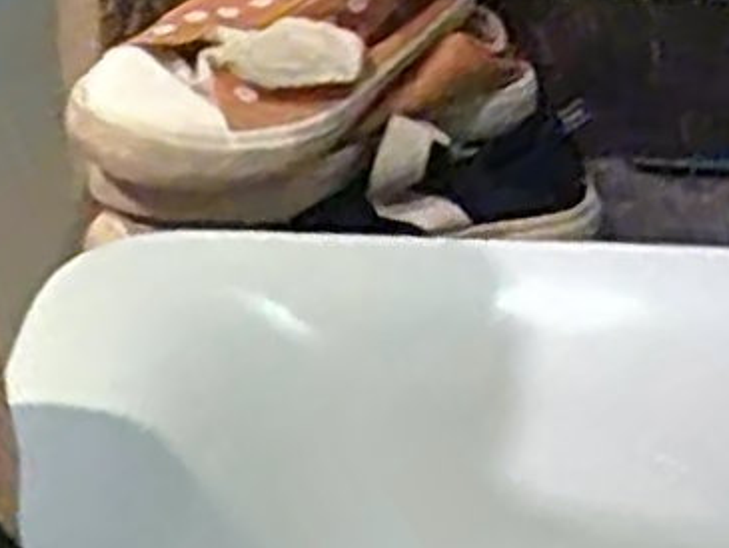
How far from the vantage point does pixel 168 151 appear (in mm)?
592

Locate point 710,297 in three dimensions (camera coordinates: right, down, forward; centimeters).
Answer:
(12.0, 0.8, 52.8)

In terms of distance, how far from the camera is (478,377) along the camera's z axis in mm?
521

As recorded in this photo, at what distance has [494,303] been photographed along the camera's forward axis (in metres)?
0.523

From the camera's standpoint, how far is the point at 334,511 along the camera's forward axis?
1.671ft

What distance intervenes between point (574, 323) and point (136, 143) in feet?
0.621

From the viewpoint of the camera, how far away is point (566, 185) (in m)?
0.700

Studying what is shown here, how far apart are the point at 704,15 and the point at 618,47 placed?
2.08 inches

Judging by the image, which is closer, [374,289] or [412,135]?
[374,289]

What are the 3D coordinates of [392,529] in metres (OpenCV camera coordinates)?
(0.009, 0.084, 0.508)

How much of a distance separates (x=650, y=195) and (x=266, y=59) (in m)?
0.250

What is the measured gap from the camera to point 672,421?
19.94 inches

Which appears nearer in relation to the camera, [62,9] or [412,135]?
[412,135]

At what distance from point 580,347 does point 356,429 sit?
0.080 meters

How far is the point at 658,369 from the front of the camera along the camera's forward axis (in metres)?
0.509

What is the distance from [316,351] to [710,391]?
13.3 centimetres

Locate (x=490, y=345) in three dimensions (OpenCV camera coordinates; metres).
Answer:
(0.043, 0.024, 0.521)

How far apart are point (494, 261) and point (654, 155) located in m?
0.274

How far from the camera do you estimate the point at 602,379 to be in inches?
20.26

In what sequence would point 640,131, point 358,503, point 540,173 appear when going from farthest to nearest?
1. point 640,131
2. point 540,173
3. point 358,503

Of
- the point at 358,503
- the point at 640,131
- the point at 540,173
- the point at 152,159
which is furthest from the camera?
the point at 640,131

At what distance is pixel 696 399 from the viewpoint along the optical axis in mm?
505

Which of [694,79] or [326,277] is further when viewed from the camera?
[694,79]
